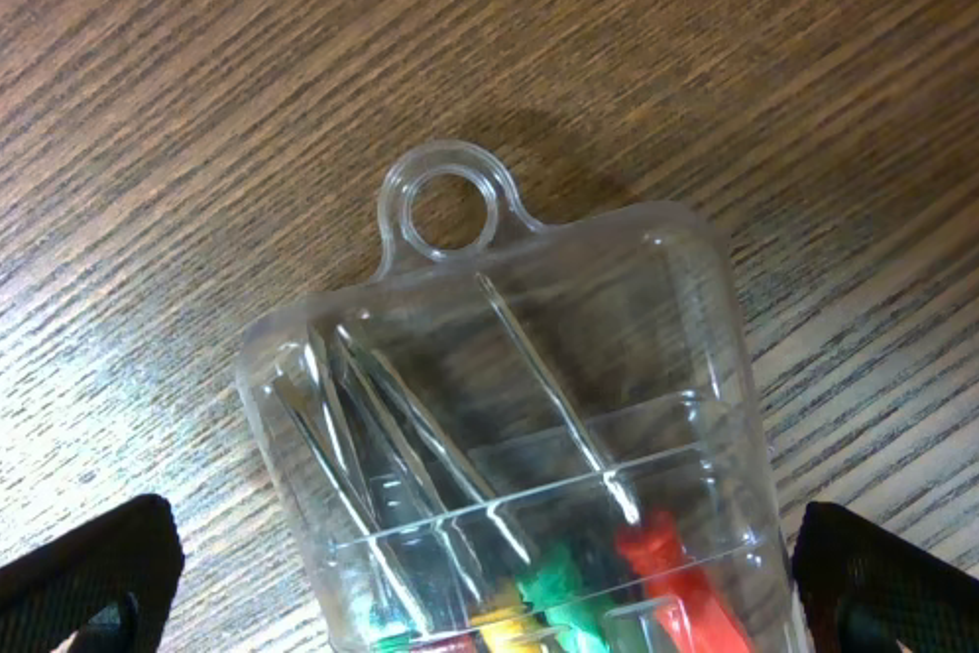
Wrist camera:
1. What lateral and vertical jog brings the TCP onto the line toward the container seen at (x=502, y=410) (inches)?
0.1 inches right, then 0.3 inches up.
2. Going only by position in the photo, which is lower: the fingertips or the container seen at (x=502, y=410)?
The fingertips.
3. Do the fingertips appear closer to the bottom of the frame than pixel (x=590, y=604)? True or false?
False.
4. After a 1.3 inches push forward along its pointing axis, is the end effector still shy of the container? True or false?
False.
